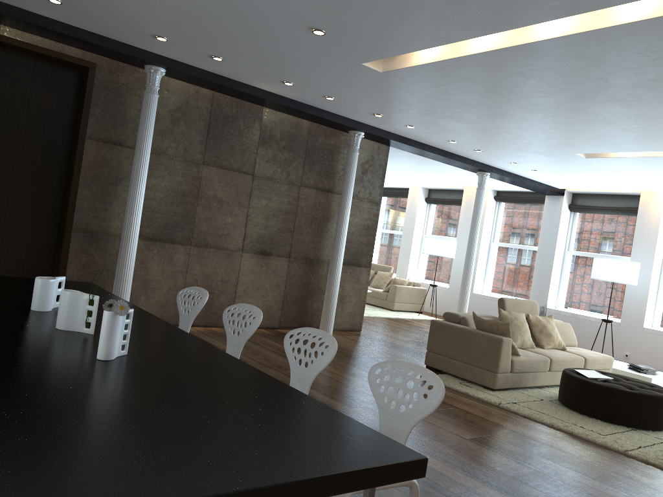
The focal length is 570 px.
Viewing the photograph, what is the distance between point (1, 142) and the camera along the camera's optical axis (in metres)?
5.87

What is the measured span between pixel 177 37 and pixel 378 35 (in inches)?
80.2

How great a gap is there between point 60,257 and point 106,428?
520 centimetres

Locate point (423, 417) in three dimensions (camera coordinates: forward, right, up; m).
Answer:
(2.32, 0.37, -0.68)

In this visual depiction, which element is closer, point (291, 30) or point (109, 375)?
point (109, 375)

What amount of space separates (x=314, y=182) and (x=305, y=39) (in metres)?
3.23

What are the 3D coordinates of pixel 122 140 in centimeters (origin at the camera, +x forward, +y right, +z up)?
(637, -233, 120)

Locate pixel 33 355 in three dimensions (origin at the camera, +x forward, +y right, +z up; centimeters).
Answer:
(208, -108, -39)

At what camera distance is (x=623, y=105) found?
17.8 ft

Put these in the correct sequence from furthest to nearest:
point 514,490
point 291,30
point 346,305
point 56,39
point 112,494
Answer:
point 346,305
point 56,39
point 291,30
point 514,490
point 112,494

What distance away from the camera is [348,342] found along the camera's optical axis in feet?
25.5

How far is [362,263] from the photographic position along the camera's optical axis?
8751 mm

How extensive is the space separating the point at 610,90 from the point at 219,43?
11.8 feet

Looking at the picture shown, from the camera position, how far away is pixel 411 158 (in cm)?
1021

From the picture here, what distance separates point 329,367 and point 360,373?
322mm

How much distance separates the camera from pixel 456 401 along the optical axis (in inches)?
213

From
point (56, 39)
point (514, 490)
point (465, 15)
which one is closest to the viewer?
point (514, 490)

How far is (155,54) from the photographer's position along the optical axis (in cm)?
608

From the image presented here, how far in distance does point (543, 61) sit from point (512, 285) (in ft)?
27.3

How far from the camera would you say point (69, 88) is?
621 centimetres

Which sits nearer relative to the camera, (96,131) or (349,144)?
(96,131)

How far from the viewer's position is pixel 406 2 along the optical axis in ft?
12.8

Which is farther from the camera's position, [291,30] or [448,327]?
[448,327]
